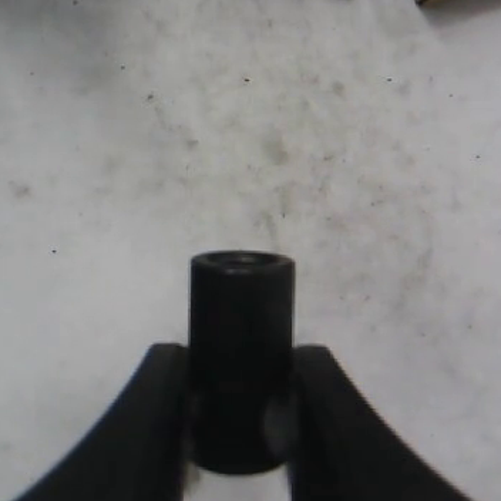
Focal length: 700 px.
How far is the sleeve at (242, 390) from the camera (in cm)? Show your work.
True size ≈ 3.6 cm
Endpoints: (242, 251), (242, 474)
Size in pixels = 474 - 251 = 223 px
Distance = focal length · true size / size in pixels = 700 · 3.6 / 223 = 11.3 cm
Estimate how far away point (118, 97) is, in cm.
36.6
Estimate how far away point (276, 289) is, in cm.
11.2
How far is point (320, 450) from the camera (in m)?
0.09
